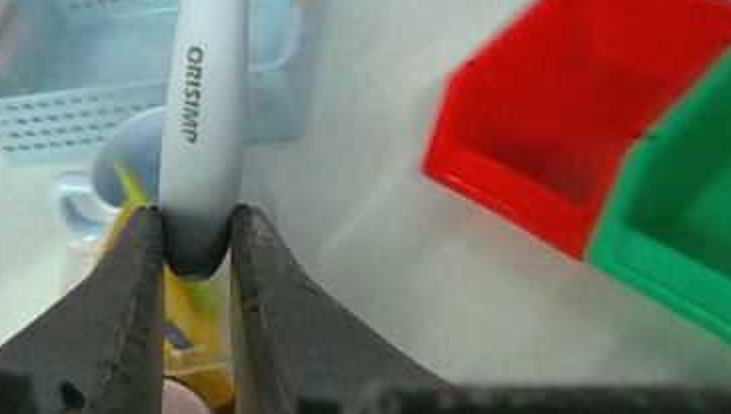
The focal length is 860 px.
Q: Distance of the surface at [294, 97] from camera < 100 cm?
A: yes
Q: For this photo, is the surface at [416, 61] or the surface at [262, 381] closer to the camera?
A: The surface at [262, 381] is the nearer one.
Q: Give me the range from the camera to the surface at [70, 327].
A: Looks like 8.9 cm.
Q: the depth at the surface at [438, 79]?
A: It's roughly 65.7 cm from the lens.
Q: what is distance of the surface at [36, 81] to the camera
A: The depth is 75.6 cm.
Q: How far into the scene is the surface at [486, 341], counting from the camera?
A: I'd estimate 51.5 cm.
